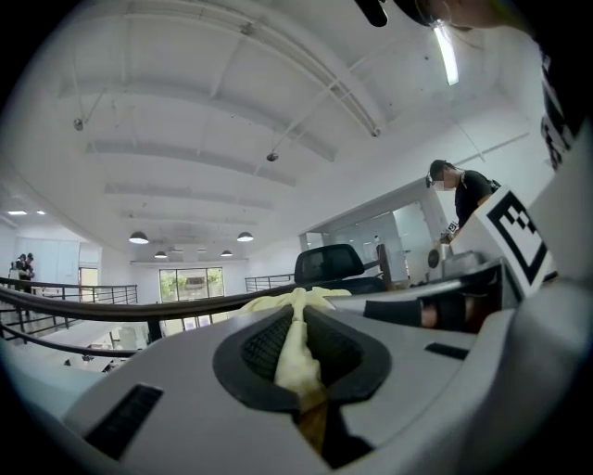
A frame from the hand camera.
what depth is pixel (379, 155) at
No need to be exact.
The camera is 94 inches from pixel (379, 155).
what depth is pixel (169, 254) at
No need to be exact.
The camera is 189 inches from pixel (169, 254).
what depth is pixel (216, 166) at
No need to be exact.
The camera is 112 inches from pixel (216, 166).
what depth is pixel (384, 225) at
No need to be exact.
The camera is 161 inches from pixel (384, 225).
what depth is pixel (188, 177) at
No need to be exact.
The camera is 119 inches from pixel (188, 177).
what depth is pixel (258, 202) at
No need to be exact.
The camera is 191 inches from pixel (258, 202).
